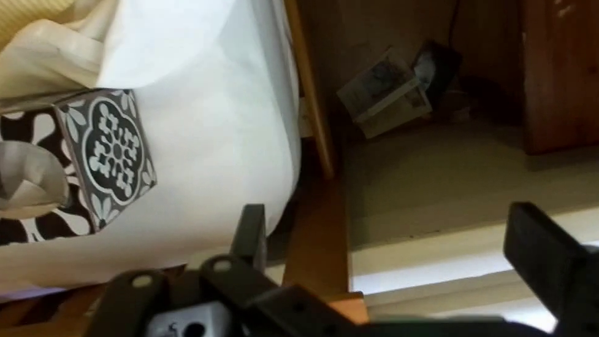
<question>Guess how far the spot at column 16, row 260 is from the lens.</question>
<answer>0.557 m</answer>
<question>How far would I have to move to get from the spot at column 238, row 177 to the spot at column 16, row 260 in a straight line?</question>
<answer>0.298 m</answer>
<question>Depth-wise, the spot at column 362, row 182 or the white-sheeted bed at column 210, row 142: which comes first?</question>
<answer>the white-sheeted bed at column 210, row 142</answer>
